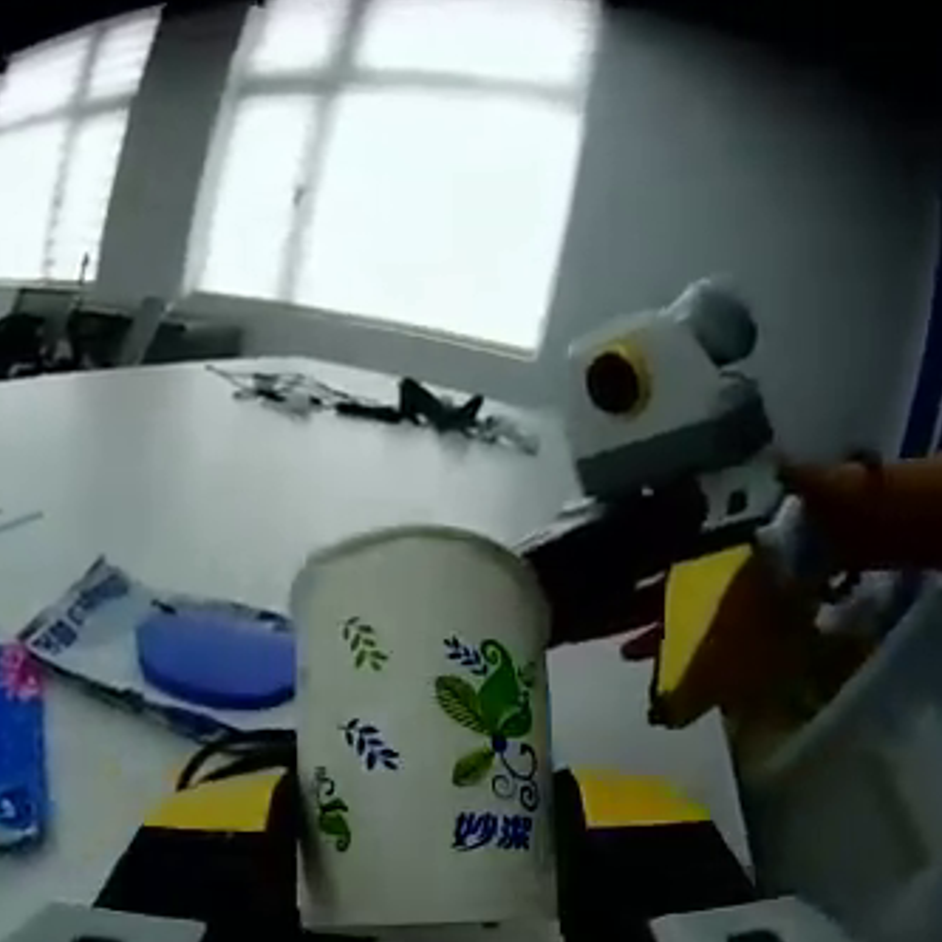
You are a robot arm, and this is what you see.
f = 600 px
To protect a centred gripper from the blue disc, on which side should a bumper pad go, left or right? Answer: left
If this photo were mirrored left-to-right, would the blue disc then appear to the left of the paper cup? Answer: no
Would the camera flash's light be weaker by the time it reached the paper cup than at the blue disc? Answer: no
